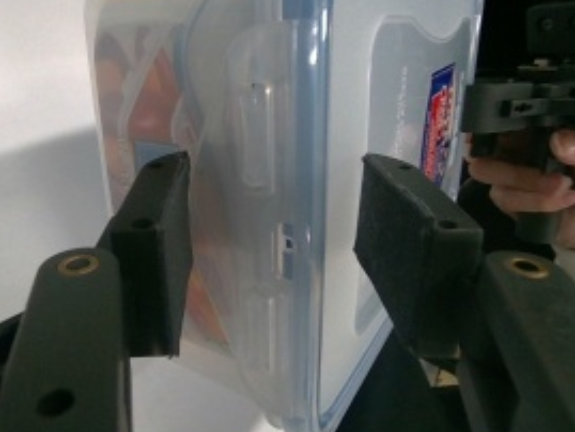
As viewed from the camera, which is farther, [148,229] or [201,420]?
[201,420]

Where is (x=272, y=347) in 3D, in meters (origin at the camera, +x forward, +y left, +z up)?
(0.126, 0.004, -0.035)

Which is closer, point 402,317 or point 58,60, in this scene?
point 402,317

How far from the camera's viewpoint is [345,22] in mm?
109

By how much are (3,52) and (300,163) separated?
12.3 centimetres

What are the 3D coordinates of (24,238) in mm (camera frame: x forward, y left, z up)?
(139, 83, -7)

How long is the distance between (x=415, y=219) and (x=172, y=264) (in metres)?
0.047

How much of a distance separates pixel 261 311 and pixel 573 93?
21.3 centimetres

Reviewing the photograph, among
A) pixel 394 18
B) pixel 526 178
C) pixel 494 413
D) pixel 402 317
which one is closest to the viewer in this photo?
pixel 494 413

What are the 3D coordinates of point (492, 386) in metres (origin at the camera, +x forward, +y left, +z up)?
(0.076, -0.032, -0.027)

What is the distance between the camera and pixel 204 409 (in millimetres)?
172

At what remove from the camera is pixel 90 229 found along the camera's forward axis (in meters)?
0.158

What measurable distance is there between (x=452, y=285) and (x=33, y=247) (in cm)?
12.2

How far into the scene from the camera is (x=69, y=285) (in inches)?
2.68

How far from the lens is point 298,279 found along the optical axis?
4.49 inches

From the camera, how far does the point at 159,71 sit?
0.119 metres

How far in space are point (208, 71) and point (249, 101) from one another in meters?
0.015

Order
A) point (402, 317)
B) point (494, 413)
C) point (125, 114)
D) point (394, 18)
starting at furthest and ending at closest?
1. point (394, 18)
2. point (125, 114)
3. point (402, 317)
4. point (494, 413)

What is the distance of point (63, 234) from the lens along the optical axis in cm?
14.9

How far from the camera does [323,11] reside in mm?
92

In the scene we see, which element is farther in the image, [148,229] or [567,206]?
[567,206]

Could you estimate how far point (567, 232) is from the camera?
0.322 m

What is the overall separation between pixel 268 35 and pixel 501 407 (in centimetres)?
7.8
